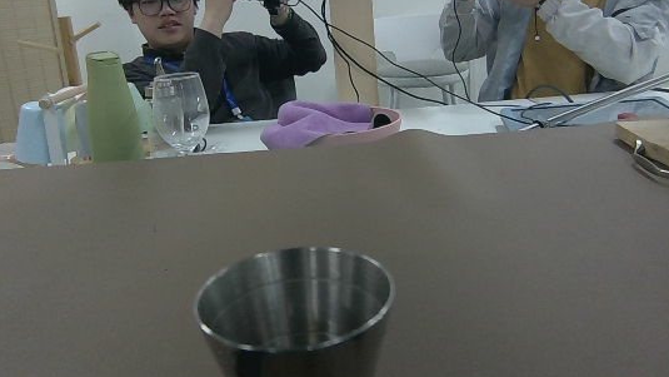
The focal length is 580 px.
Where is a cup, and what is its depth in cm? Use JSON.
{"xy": [290, 320], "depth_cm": 16.1}
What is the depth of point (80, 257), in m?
0.457
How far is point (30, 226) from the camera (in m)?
0.533
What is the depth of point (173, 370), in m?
0.305
